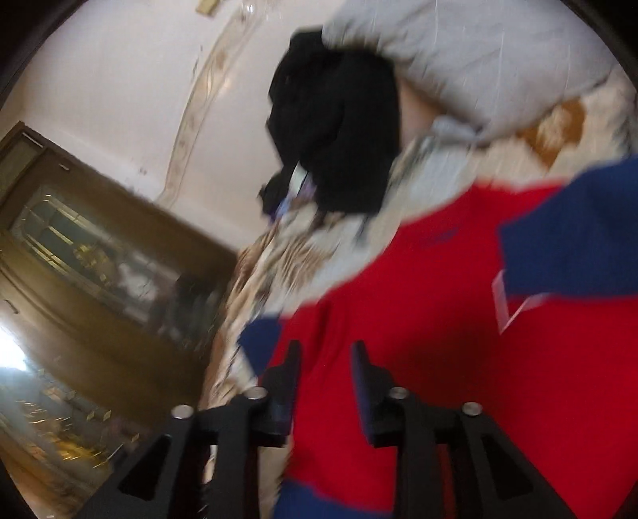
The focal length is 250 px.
- How far away from the viewer does the sweater located at 419,339 sit?
- 20.7 centimetres
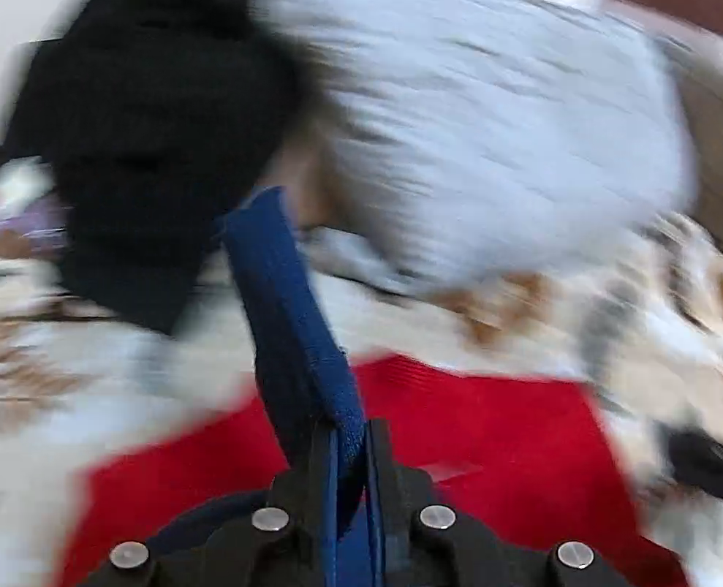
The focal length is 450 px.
- How far away from the viewer does the spot at 228,11 sit?
- 49.4 centimetres
